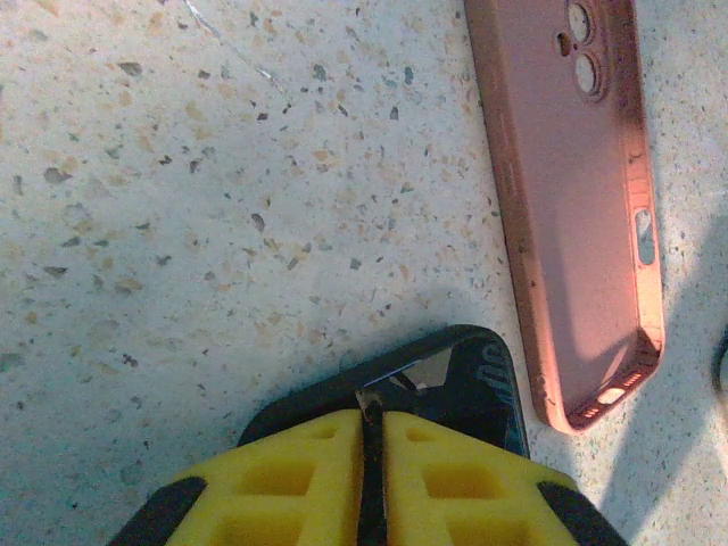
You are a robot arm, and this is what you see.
**Tell me the distance from the camera to the point at (50, 65). Reply in plain English.**
About 7.3 cm.

**Which object has the greater depth, the point at (606, 173) or the point at (473, 305)? Reply in plain English.**
It's the point at (606, 173).

**What's the camera depth reading for the point at (692, 278)? Reply in plain English.**
21.4 cm, roughly.

**What's the camera's distance to the point at (478, 40)? Reply in plain English.**
12.6 cm.

**What's the distance from my viewpoint to the point at (410, 79)? Reply in plain English.**
I'd estimate 11.6 cm.

**Tell me the distance from the viewpoint to the point at (243, 168). Reply in plain English.**
It's roughly 9.1 cm from the lens.

**Please determine how far apart the point at (50, 65) and the point at (692, 278) are. Reply in plain English.**
Straight line: 25.7 cm.

